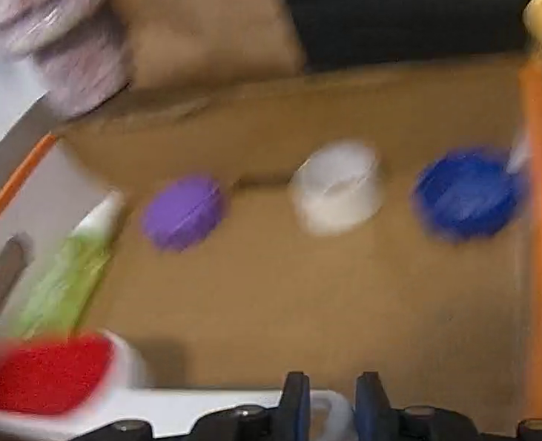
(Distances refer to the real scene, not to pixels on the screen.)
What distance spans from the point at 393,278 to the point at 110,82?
432 mm

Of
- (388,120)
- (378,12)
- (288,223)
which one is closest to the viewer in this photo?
(388,120)

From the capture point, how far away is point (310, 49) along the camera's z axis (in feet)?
1.445

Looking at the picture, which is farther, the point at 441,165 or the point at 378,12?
the point at 378,12

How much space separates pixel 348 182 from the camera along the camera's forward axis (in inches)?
11.90

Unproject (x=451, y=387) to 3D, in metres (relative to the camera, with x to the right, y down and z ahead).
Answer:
(0.076, 0.070, 0.217)

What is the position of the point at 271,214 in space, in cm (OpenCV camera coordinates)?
(0.0, -0.3, 33.9)

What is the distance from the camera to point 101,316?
13.03 inches

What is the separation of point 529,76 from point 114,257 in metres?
0.280

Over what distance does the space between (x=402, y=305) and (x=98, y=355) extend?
0.143m

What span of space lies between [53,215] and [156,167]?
0.085m

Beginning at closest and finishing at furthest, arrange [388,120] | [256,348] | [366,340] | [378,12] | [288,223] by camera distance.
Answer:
[366,340] < [256,348] < [388,120] < [288,223] < [378,12]

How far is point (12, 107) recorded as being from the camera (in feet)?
2.630

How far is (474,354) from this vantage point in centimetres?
22.3

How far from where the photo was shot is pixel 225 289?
309 millimetres

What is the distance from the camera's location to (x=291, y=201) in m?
0.340

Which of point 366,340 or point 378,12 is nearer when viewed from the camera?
point 366,340

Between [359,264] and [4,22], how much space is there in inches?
17.86

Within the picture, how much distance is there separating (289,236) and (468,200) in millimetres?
106

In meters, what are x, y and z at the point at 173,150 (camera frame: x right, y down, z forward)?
(-0.065, -0.047, 0.362)

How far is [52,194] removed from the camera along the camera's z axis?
0.382 metres

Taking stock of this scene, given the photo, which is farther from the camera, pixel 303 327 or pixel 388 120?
pixel 388 120

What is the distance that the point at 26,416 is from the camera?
216 millimetres
